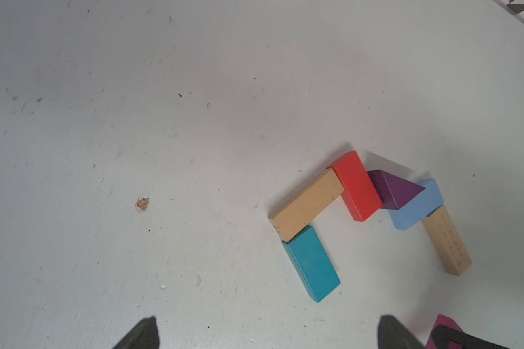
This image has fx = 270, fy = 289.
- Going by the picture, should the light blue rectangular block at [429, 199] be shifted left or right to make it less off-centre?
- left
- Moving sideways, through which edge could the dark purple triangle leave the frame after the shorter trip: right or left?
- right
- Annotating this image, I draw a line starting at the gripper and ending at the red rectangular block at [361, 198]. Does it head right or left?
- right
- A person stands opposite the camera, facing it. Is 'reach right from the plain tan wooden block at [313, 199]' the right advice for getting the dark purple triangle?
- no
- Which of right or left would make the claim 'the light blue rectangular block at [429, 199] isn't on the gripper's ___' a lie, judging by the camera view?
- right
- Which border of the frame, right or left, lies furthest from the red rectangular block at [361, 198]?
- left
